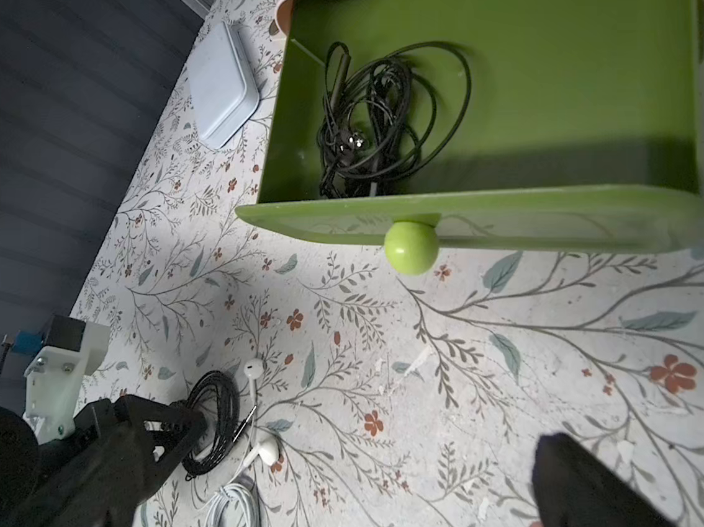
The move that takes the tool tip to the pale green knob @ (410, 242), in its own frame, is 28 millimeters to the right, 0 millimeters up and 90 millimeters forward.
